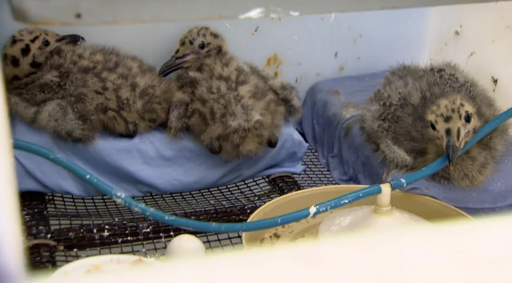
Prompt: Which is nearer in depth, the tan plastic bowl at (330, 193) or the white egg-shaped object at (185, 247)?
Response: The white egg-shaped object.

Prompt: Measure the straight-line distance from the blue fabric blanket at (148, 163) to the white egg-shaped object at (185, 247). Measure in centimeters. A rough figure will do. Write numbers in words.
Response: Thirty-one centimetres.

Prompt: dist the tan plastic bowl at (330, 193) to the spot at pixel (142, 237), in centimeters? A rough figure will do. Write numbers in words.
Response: Twenty-two centimetres.

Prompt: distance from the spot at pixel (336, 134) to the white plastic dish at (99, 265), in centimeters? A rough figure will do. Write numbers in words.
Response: Fifty-four centimetres.

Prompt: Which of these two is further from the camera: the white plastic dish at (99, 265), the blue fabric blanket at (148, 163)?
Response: The blue fabric blanket.

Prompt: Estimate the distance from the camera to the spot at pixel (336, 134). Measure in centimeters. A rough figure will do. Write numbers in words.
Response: One hundred seven centimetres.

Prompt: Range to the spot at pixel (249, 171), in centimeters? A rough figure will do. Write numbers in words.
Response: One hundred one centimetres.

